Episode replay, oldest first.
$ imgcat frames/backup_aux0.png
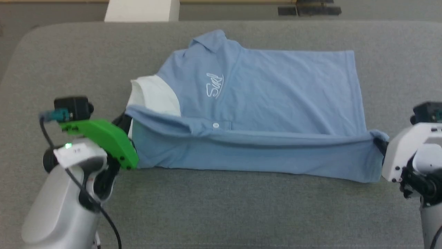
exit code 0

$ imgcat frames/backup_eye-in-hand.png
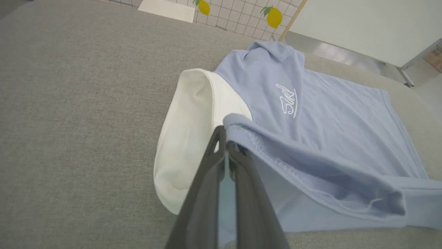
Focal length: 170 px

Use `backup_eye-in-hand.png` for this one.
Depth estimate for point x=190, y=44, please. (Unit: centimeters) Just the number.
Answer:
30.5
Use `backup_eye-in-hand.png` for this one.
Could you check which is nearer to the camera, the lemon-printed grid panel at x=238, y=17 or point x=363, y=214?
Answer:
point x=363, y=214
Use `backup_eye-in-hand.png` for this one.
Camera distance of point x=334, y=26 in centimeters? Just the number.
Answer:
103.1
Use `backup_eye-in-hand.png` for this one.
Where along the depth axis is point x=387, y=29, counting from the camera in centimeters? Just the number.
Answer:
102.8
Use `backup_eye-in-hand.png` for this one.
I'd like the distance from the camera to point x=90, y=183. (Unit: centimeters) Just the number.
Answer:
16.6
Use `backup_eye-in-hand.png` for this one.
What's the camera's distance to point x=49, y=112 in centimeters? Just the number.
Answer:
18.8
